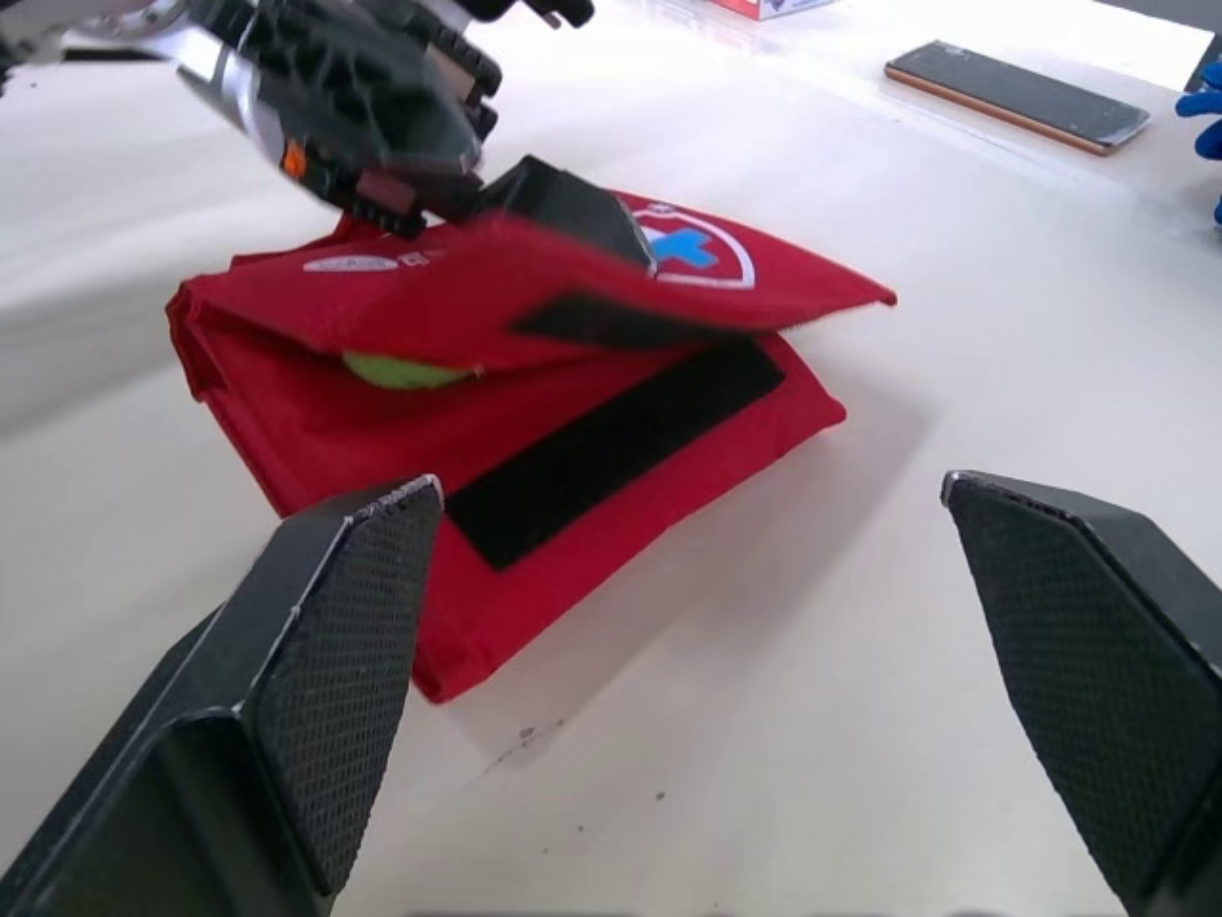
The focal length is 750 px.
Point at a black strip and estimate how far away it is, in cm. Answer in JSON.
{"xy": [516, 507], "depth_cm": 19.8}
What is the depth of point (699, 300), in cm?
20.6
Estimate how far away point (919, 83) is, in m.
0.464
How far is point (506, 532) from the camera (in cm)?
19.4
